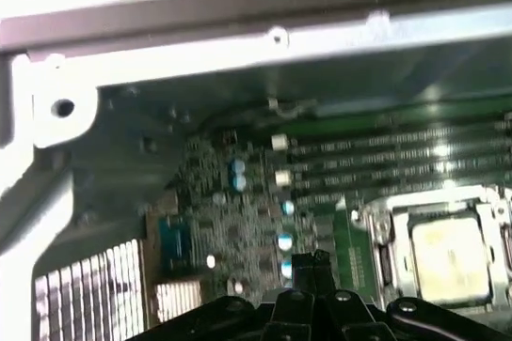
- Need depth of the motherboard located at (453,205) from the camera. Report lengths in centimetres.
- Approx. 22 centimetres.
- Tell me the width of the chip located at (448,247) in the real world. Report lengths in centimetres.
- Approx. 4 centimetres.
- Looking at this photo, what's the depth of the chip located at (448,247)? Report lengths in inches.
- Approx. 8 inches.
